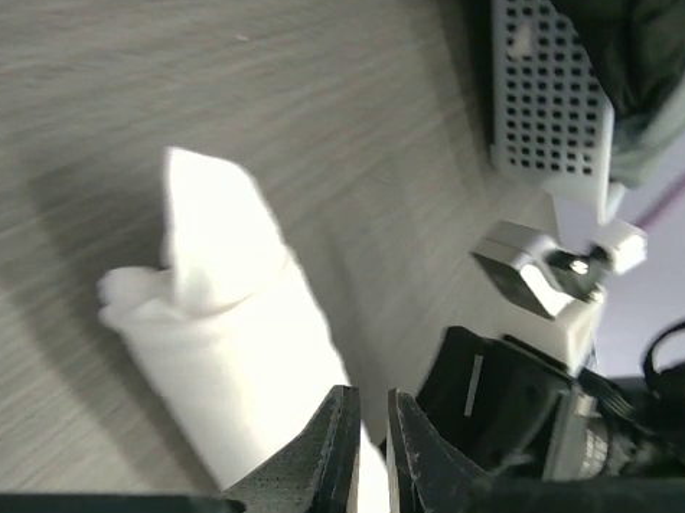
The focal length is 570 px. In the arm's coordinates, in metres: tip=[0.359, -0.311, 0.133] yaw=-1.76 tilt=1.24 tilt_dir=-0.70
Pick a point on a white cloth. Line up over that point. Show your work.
White cloth: at (224, 330)
Going straight down, the gripper lands at: (120, 394)
Gap right in the picture ≈ 0.012 m
Gap up in the picture ≈ 0.023 m
Picture right, in the arm's axes = (cos(yaw), sin(yaw)) = (cos(-1.76), sin(-1.76)) = (-0.188, -0.982)
Picture up, in the arm's axes = (-sin(yaw), cos(yaw)) = (0.982, -0.188)
Move = gap right * picture right + gap up * picture up = 0.012 * (-0.188, -0.982) + 0.023 * (0.982, -0.188) = (0.020, -0.016) m
Goal = tip + move = (0.359, -0.311) + (0.020, -0.016) = (0.379, -0.327) m
Distance to move = sqrt(0.020^2 + (-0.016)^2) = 0.026 m
Lined up already (within 0.02 m)? 0.026 >= 0.02, so no
